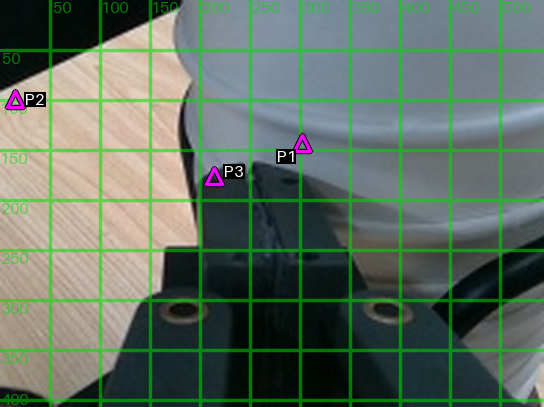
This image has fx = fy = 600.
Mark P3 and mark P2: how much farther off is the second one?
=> ~29.3 cm
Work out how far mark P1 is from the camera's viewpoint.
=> ~8.8 cm
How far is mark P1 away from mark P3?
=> ~1.5 cm
